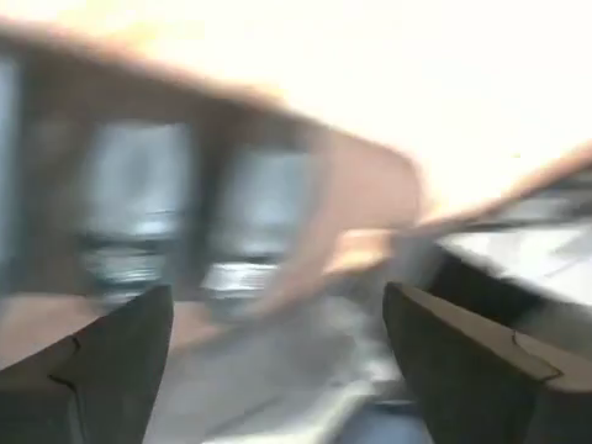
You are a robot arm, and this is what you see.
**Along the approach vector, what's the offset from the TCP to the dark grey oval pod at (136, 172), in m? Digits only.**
0.086

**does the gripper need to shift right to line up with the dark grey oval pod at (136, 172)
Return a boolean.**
false

